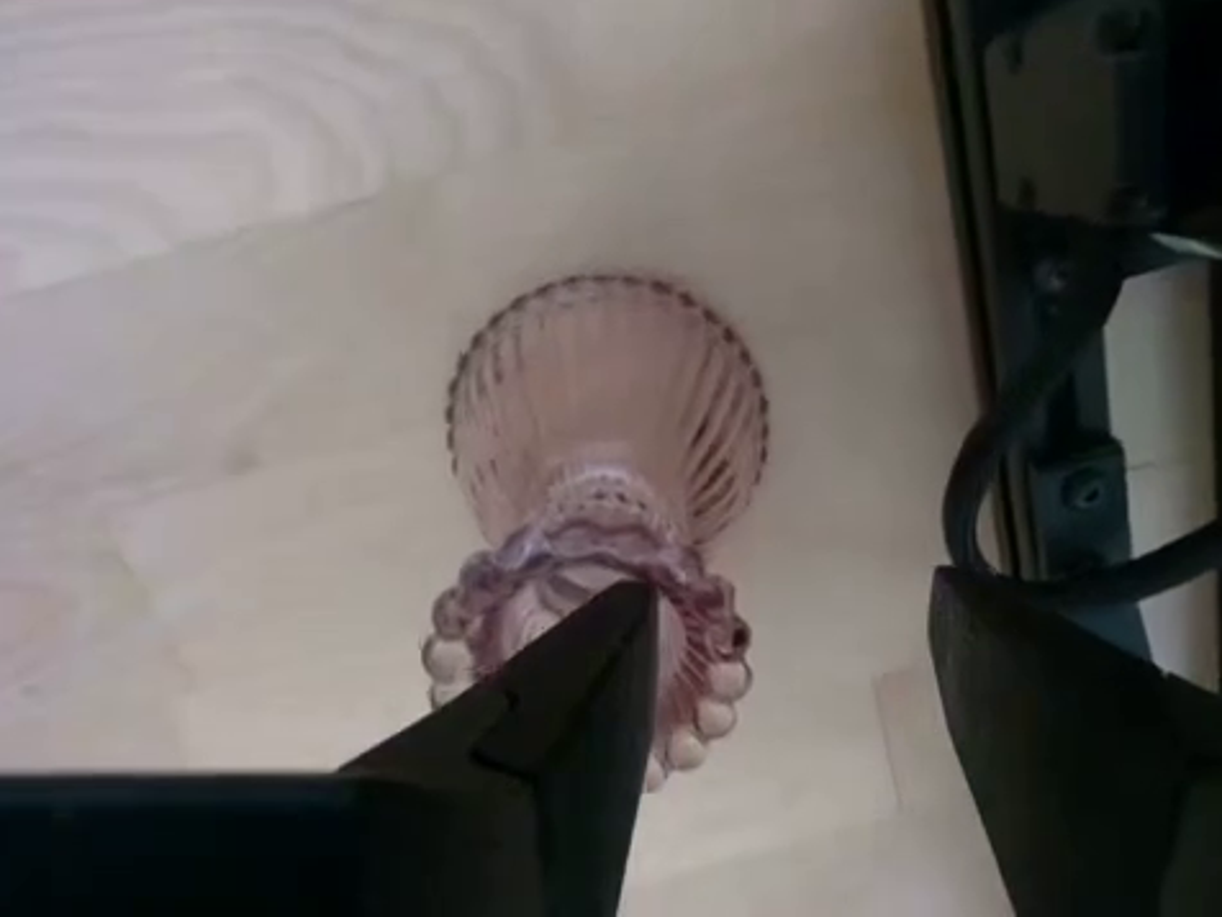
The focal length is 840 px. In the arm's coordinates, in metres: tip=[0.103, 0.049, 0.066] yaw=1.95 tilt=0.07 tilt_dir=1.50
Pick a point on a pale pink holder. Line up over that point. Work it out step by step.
Pale pink holder: pixel (609, 394)
Spot straight below the gripper: (744, 414)
Offset right in the image ≈ -0.028 m
Offset up in the image ≈ 0.006 m
Image right, in the arm's axes = (cos(yaw), sin(yaw)) = (cos(1.95), sin(1.95)) = (-0.370, 0.929)
Image up, in the arm's axes = (-sin(yaw), cos(yaw)) = (-0.929, -0.370)
Move = offset right · image right + offset up · image up = -0.028 · (-0.370, 0.929) + 0.006 · (-0.929, -0.370) = (0.005, -0.028) m
Goal = tip + move = (0.103, 0.049) + (0.005, -0.028) = (0.108, 0.021) m
Distance to move = √(0.005² + (-0.028)²) = 0.028 m
Lined up to begin with (within 0.02 m)? 0.028 ≥ 0.02, so no
